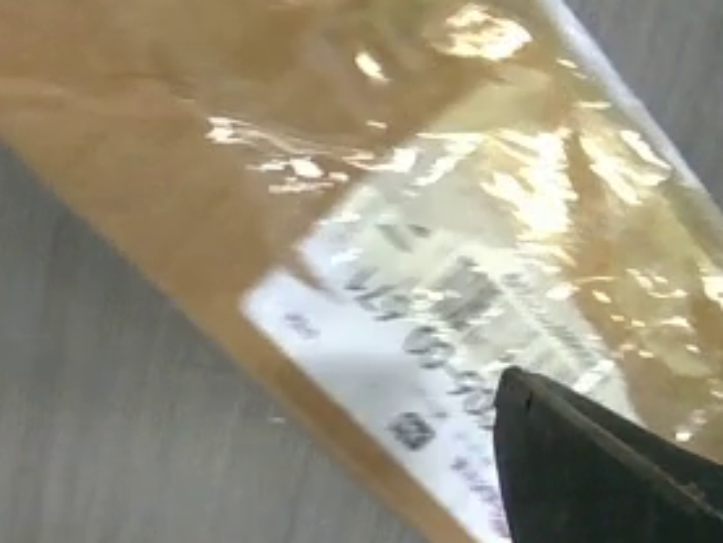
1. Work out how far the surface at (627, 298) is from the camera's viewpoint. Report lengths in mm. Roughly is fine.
I'd say 190 mm.
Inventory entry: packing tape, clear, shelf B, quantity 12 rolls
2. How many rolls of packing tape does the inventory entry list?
The entry lists 12 rolls of packing tape.
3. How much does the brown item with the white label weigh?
I can't tell its weight from the photo.
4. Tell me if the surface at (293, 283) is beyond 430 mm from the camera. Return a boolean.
false
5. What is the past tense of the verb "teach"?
Taught
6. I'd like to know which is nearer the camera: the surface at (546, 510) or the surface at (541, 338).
The closer one is the surface at (546, 510).
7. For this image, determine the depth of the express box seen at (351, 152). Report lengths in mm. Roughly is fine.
It's 167 mm away.
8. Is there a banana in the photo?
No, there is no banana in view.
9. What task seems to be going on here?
Handling or sorting a parcel
